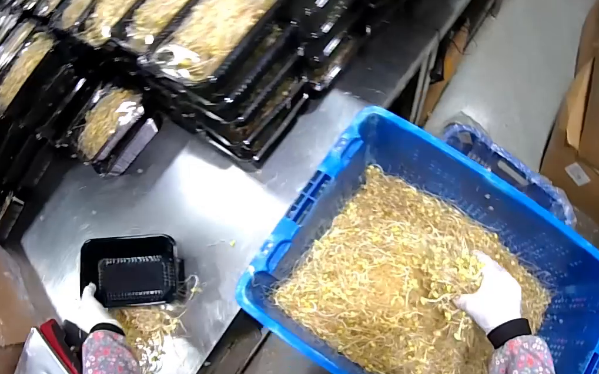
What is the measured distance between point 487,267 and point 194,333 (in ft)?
1.665

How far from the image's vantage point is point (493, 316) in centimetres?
42.2

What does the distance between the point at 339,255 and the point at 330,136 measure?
0.223 meters

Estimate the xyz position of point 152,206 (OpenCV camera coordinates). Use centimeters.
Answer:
(-30.2, 3.3, 70.1)

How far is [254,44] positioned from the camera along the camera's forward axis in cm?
45.2

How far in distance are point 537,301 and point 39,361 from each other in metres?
1.084

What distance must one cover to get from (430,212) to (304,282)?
287 mm

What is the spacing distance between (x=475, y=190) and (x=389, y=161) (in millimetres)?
201

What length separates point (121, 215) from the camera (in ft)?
2.319

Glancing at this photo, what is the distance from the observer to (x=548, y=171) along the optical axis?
4.340 ft

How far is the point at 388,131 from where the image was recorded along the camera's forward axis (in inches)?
24.17

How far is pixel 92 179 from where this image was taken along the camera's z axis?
76.8 centimetres

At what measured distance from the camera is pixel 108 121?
646mm

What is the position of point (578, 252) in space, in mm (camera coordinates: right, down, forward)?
(491, 100, 491)

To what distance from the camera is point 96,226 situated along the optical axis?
2.347ft

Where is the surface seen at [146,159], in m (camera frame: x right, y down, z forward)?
(-0.337, -0.068, 0.748)

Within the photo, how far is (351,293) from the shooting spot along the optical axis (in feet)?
1.986

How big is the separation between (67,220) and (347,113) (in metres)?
0.690
